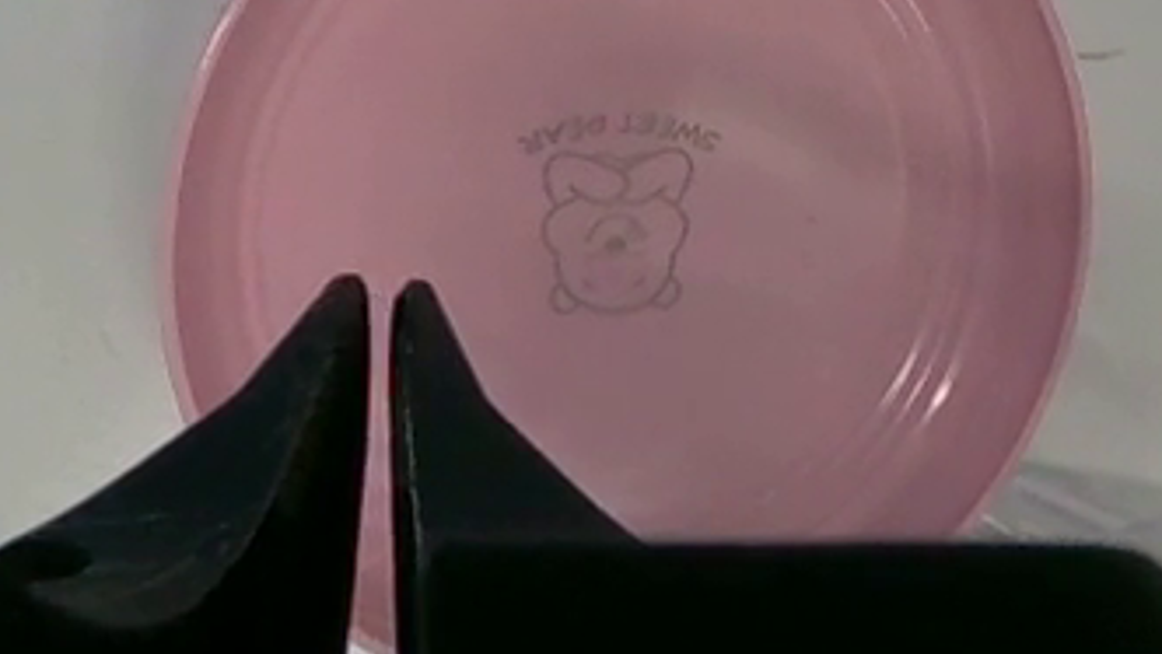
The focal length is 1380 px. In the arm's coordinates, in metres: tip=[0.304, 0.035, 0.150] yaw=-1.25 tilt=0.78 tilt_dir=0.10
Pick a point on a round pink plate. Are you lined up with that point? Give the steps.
Round pink plate: pixel (631, 180)
Where the gripper would land if lowered straight down: (272, 154)
Error right in the image ≈ 0.077 m
Error up in the image ≈ -0.008 m
Image right, in the arm's axes = (cos(yaw), sin(yaw)) = (cos(-1.25), sin(-1.25)) = (0.315, -0.949)
Image up, in the arm's axes = (-sin(yaw), cos(yaw)) = (0.949, 0.315)
Move = error right × image right + error up × image up = 0.077 × (0.315, -0.949) + (-0.008) × (0.949, 0.315) = (0.017, -0.076) m
New position = tip + move = (0.304, 0.035) + (0.017, -0.076) = (0.321, -0.041) m
Length of the move = √(0.017² + (-0.076)²) = 0.078 m
Lined up (within 0.02 m)? 0.078 ≥ 0.02, so no
